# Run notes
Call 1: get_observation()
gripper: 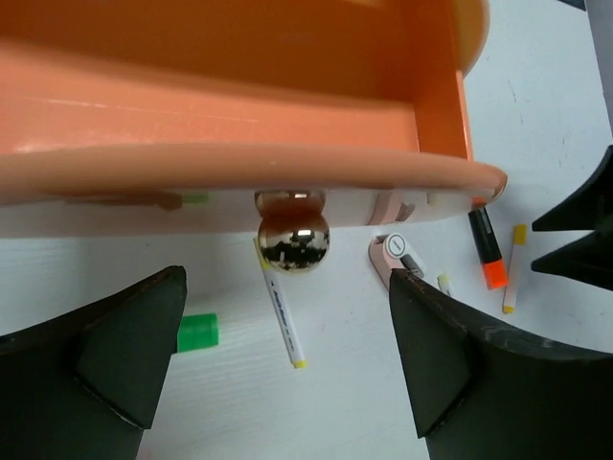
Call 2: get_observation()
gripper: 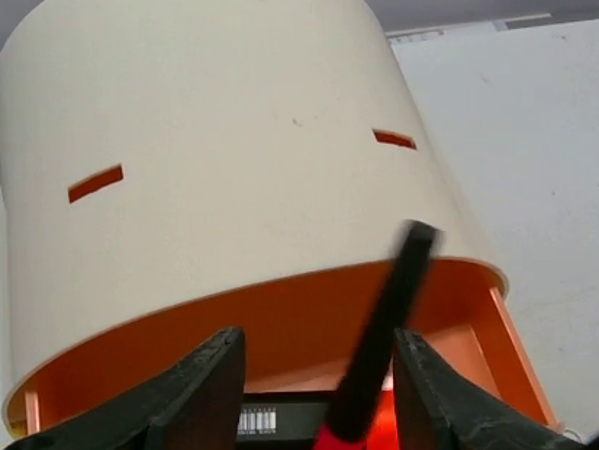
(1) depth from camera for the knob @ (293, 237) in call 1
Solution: ~11.1 centimetres
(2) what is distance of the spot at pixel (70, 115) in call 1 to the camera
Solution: ~12.5 centimetres
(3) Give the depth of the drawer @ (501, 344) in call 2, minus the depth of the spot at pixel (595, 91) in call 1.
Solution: -42.6 centimetres
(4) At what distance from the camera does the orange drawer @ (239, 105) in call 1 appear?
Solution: ~15.0 centimetres
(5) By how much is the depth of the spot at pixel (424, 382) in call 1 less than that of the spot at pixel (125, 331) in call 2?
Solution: 10.2 centimetres
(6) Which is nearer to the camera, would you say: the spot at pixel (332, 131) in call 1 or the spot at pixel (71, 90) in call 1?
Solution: the spot at pixel (71, 90) in call 1
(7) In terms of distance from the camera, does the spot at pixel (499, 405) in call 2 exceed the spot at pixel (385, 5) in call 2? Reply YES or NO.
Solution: NO
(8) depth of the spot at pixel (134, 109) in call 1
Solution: ~13.3 centimetres
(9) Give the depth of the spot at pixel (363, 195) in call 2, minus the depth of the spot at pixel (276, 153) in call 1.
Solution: 13.0 centimetres
